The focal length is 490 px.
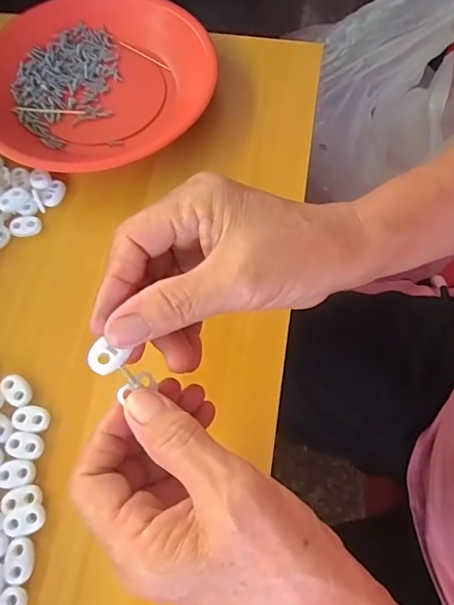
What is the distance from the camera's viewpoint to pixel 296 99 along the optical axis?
1.367 ft

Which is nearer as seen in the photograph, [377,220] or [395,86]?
[377,220]

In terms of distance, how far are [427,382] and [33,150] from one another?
0.363m

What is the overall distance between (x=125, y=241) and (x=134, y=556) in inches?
5.00

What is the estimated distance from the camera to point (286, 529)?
188 mm

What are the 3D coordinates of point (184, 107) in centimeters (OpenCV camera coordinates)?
(-3.4, -15.5, 37.6)

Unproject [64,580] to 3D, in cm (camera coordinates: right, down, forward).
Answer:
(-8.7, 14.9, 27.5)

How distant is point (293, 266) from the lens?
218mm

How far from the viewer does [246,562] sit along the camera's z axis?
0.185m

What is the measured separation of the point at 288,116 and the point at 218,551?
35.0 centimetres

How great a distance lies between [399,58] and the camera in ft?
1.637

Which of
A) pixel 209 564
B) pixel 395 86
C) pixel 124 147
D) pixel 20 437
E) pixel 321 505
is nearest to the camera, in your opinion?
pixel 209 564

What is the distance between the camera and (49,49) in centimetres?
42.3

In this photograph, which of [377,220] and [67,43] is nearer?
[377,220]

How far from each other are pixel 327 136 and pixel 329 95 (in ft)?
0.140

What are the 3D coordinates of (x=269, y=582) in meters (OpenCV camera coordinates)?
(0.016, 0.103, 0.185)

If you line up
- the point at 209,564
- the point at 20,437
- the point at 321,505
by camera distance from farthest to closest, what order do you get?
the point at 321,505, the point at 20,437, the point at 209,564

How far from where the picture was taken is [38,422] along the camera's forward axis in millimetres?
306

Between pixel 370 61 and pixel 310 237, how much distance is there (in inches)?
14.53

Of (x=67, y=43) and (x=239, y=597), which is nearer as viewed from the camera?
(x=239, y=597)

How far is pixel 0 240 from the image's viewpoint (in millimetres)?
354

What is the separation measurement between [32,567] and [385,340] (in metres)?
0.288

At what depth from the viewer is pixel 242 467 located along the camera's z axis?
0.642 ft
